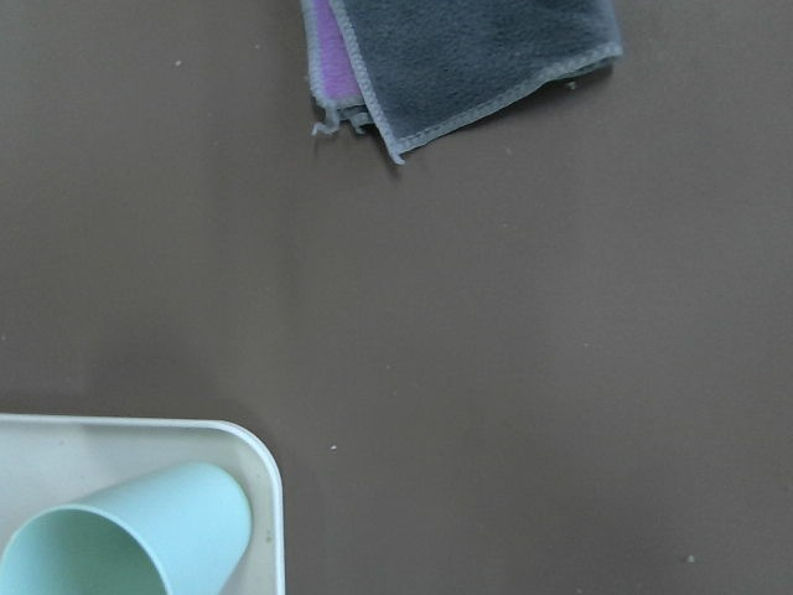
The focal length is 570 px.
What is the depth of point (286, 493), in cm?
28.3
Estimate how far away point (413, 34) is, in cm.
24.6
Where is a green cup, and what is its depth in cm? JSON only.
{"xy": [166, 532], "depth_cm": 21.7}
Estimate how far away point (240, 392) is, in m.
0.28
